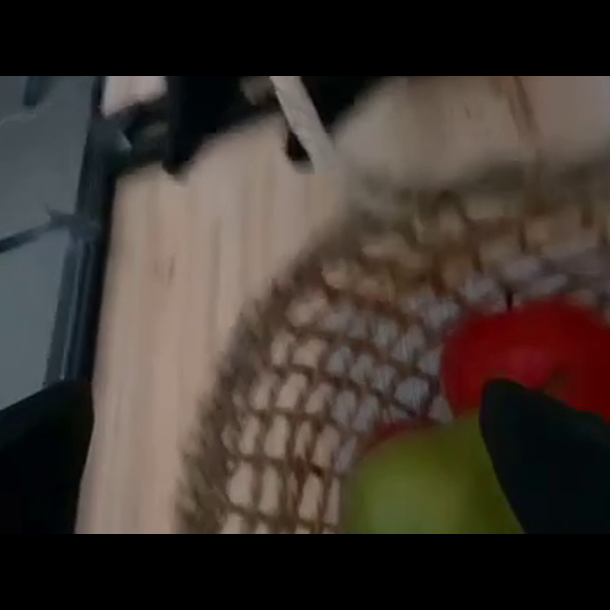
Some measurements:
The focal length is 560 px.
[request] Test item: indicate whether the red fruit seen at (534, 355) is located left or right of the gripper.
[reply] My answer: right.
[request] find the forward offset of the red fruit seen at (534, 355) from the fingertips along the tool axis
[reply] Looks like 4.6in.
